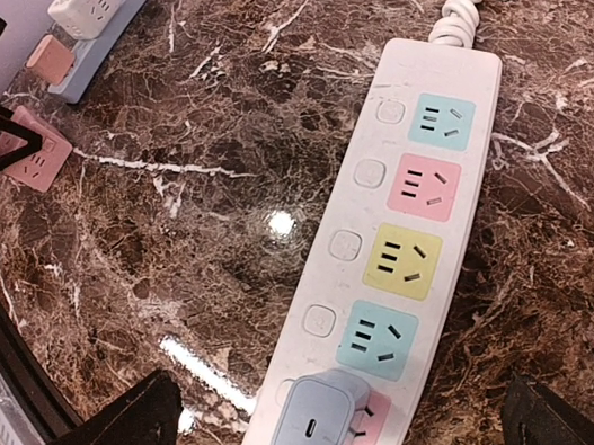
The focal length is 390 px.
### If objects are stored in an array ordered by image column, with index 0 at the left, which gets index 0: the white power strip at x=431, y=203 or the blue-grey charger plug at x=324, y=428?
the blue-grey charger plug

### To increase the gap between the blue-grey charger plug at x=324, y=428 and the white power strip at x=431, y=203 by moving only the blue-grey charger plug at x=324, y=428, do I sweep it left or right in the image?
left

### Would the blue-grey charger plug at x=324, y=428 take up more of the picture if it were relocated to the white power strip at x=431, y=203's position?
no

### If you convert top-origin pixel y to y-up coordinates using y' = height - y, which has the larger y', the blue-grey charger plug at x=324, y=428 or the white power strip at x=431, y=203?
the white power strip

